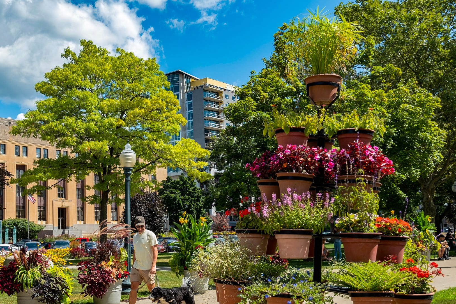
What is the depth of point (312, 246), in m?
4.340
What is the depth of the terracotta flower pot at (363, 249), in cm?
368.2
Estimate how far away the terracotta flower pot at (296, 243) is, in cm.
378.1
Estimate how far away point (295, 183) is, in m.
3.998
